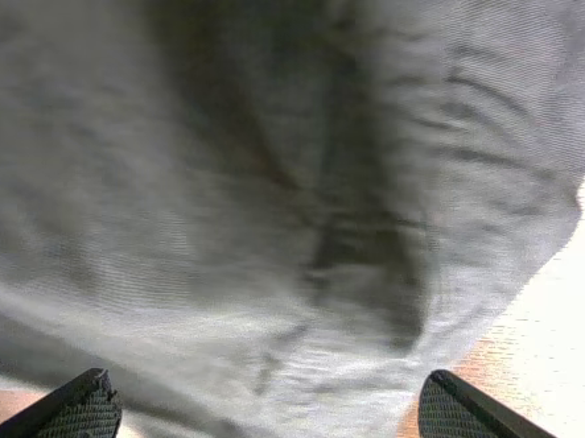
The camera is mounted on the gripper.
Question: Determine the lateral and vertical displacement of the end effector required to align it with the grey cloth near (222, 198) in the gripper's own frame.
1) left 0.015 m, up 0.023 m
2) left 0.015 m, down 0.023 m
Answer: 1

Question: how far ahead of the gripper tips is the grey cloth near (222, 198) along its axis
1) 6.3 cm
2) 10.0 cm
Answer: 1

